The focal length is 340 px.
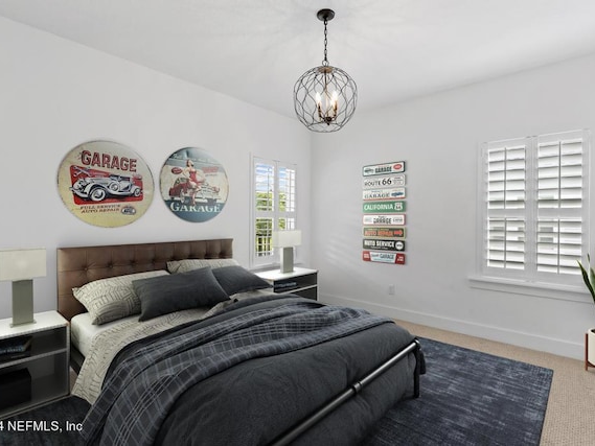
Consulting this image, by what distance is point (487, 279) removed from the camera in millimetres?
3570

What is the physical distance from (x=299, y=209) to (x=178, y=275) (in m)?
2.47

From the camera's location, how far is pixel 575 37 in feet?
8.98

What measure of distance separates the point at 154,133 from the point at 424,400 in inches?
129

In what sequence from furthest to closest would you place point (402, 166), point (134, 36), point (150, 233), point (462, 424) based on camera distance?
point (402, 166), point (150, 233), point (134, 36), point (462, 424)

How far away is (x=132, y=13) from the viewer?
241cm

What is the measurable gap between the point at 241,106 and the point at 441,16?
243 centimetres

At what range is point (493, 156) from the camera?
3.54 metres

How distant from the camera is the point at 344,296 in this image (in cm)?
481

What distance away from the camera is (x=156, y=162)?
132 inches

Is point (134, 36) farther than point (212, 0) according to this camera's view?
Yes

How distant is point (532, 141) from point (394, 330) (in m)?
2.44

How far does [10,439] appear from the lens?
77.2 inches

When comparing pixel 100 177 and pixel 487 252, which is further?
pixel 487 252

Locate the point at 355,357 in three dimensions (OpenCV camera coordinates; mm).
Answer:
(319, 749, 1885)

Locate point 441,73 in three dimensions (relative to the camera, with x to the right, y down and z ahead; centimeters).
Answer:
(144, -150, 340)

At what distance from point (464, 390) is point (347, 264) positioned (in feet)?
7.83

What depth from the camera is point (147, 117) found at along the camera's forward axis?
130 inches

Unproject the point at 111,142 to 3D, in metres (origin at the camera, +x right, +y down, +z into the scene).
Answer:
(-1.66, -0.72, 3.03)

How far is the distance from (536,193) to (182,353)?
340cm

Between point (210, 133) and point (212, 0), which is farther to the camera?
point (210, 133)

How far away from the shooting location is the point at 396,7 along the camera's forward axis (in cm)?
233

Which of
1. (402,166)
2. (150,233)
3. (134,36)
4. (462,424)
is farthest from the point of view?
(402,166)
